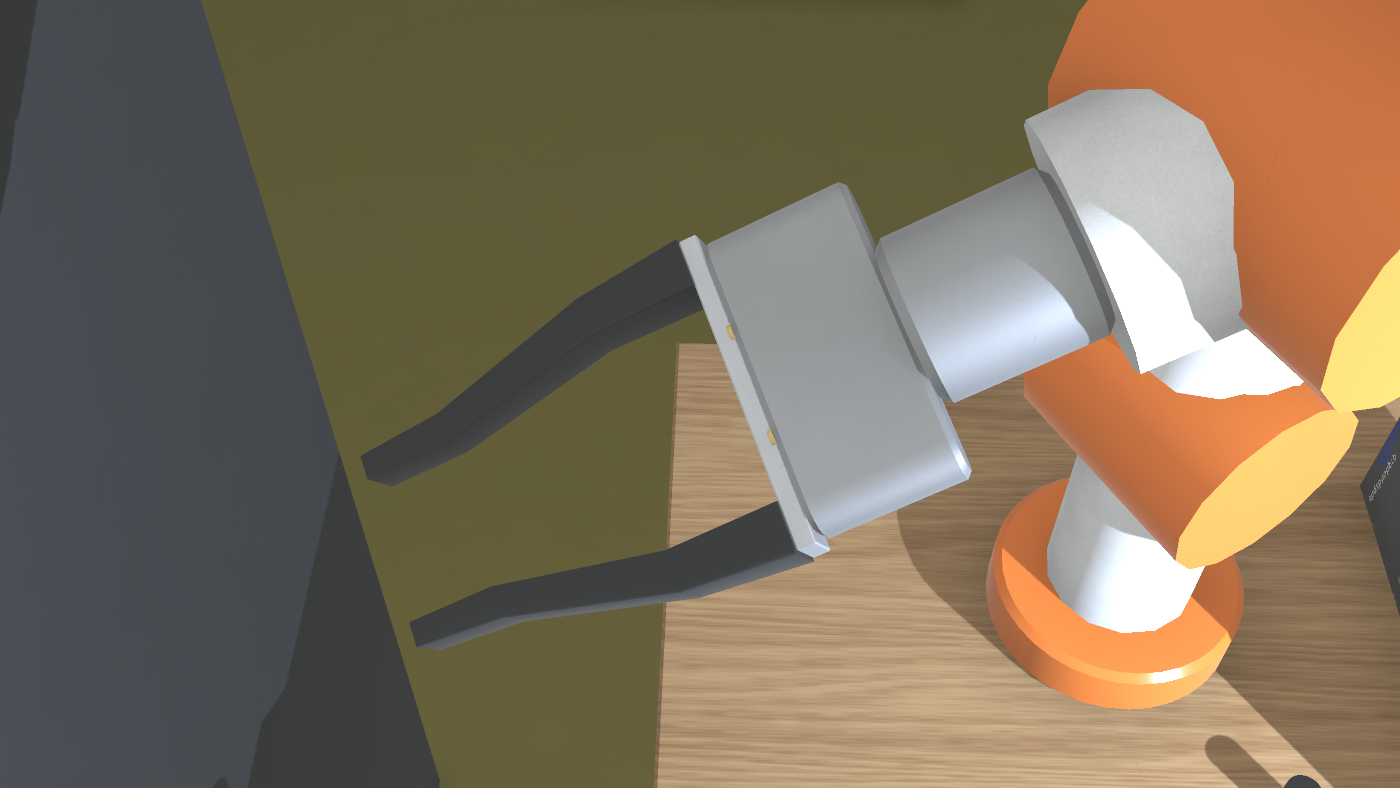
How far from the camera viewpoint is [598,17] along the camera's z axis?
229.0 centimetres

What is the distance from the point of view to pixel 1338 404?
0.392 m

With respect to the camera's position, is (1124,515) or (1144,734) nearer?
(1124,515)

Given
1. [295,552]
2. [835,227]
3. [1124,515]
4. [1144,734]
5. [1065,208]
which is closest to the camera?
[1065,208]

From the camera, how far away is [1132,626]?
30.63 inches

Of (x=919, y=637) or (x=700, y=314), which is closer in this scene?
(x=919, y=637)

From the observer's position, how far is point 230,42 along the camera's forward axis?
2.250 meters

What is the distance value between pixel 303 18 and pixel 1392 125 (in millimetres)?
2149

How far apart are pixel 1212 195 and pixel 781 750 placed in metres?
0.474

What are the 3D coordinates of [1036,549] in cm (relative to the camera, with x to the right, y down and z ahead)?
(18.3, 8.5, 81.5)

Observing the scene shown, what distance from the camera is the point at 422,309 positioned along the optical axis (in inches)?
74.96

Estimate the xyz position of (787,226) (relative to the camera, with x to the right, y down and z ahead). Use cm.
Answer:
(2.5, -4.9, 43.5)

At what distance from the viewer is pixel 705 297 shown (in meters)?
0.440

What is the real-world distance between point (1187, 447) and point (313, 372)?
594 mm

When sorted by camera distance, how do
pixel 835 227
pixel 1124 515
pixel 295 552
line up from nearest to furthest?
pixel 835 227 < pixel 1124 515 < pixel 295 552

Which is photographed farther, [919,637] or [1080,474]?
[919,637]

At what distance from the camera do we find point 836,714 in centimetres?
79.1

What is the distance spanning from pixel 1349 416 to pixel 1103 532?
130 mm

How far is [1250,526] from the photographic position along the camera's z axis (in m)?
0.692

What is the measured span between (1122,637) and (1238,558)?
118 mm

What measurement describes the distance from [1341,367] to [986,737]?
17.67 inches

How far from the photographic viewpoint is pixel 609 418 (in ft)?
5.878

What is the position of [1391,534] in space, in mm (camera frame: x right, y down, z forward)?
(389, 79, 841)
